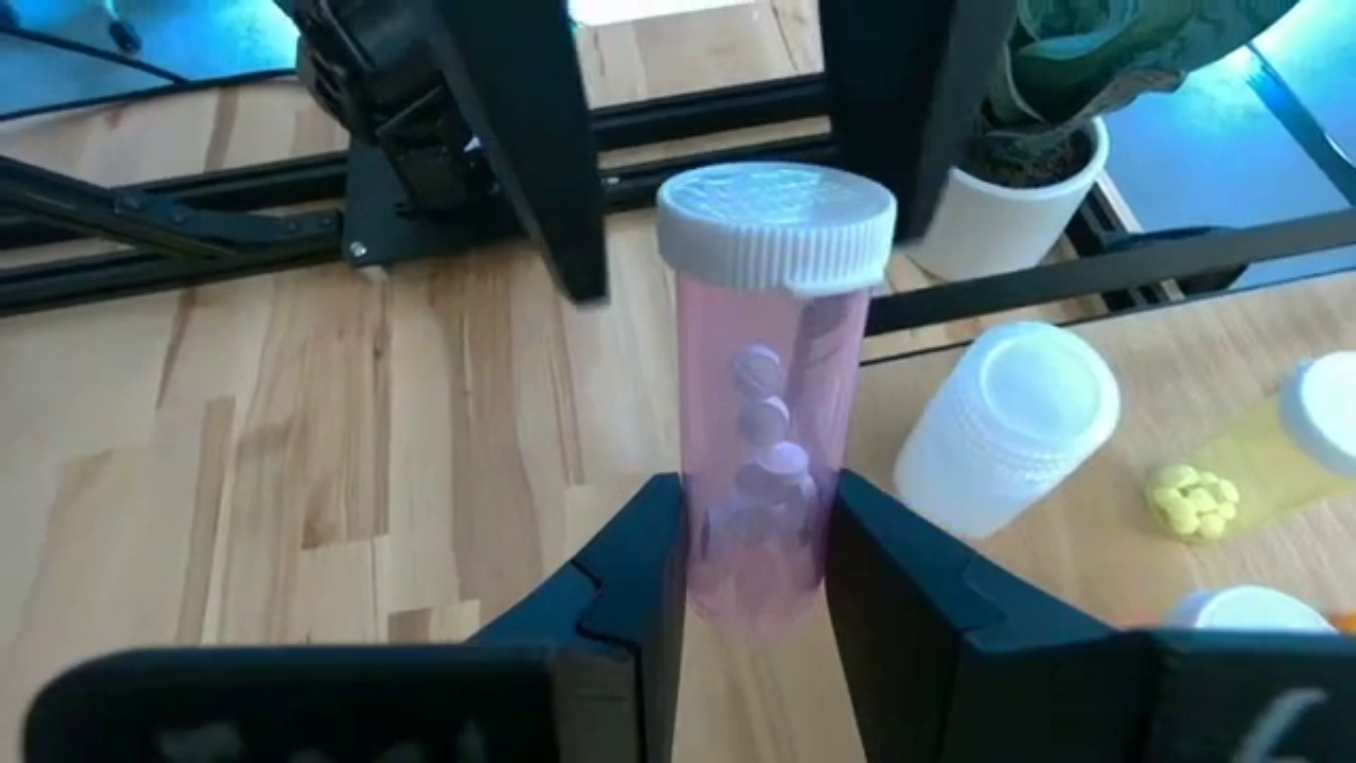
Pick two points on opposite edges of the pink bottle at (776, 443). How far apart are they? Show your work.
Actual span ≈ 7.2 cm
Opposite edges: (776, 164), (776, 632)
Span in pixels = 632 − 164 = 468 px
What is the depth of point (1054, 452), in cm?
13.6
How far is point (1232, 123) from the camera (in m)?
0.448
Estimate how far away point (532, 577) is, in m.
0.331
